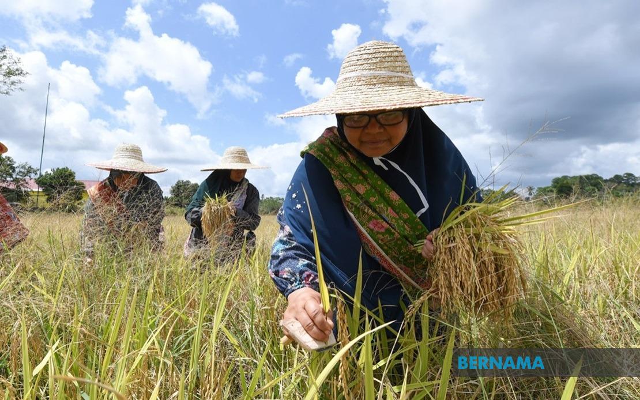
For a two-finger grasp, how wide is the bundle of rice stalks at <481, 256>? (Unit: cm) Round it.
About 22 centimetres
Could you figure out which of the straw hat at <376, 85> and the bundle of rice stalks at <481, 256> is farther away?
The straw hat
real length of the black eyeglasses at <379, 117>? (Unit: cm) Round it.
About 13 centimetres
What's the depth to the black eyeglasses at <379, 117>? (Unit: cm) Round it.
About 108 centimetres
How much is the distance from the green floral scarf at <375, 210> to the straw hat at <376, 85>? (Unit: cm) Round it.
About 29 centimetres
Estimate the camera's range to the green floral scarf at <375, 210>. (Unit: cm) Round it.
About 113 centimetres
